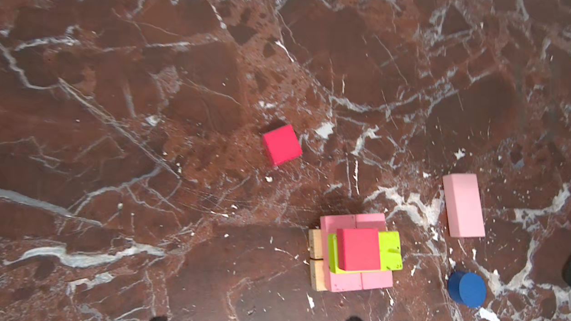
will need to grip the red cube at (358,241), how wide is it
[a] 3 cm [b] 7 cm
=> a
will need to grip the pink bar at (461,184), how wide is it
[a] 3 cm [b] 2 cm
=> a
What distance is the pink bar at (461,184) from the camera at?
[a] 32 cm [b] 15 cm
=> a
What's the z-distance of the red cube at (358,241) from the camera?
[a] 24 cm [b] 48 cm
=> a
